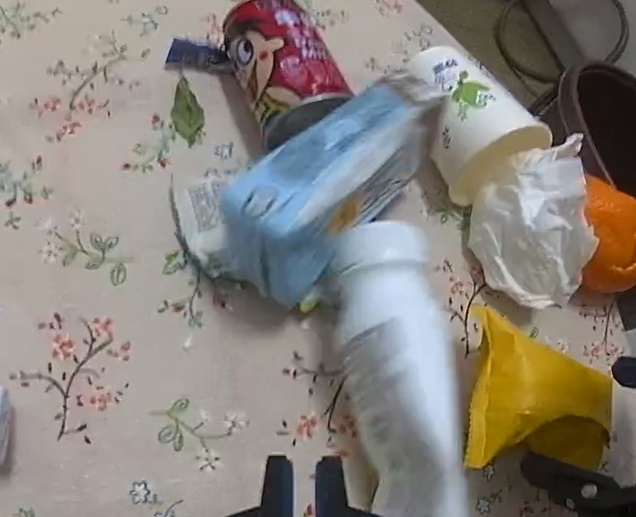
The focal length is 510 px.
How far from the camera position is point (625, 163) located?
503mm

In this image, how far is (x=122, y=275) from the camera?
0.712 feet

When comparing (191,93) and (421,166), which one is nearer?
(191,93)

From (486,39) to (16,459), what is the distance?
0.98 meters

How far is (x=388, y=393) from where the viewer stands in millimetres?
189

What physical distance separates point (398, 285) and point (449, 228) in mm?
98

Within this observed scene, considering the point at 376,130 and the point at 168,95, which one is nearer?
the point at 376,130

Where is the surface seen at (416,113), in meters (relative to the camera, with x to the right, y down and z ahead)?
(0.044, -0.066, 0.219)

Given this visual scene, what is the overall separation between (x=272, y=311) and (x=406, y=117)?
0.352 ft

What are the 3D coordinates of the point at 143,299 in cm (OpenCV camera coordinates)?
(-7.7, 1.7, 21.5)

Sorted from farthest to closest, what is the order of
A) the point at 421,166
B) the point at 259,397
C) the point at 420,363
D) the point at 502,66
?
the point at 502,66, the point at 421,166, the point at 259,397, the point at 420,363

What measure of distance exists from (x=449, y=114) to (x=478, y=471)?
18.8cm

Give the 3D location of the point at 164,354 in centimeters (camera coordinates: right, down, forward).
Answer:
(-6.6, 4.0, 20.8)

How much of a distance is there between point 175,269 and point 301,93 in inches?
4.02

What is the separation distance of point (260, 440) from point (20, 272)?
0.438ft

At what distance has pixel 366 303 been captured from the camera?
199 millimetres

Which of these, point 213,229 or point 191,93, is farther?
point 191,93

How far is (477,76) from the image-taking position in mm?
268

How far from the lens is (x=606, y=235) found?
0.26 m

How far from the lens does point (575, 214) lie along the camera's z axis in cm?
23.7

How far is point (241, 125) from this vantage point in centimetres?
27.2

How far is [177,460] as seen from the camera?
191mm

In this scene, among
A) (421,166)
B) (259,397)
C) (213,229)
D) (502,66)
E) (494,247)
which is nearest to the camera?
(259,397)
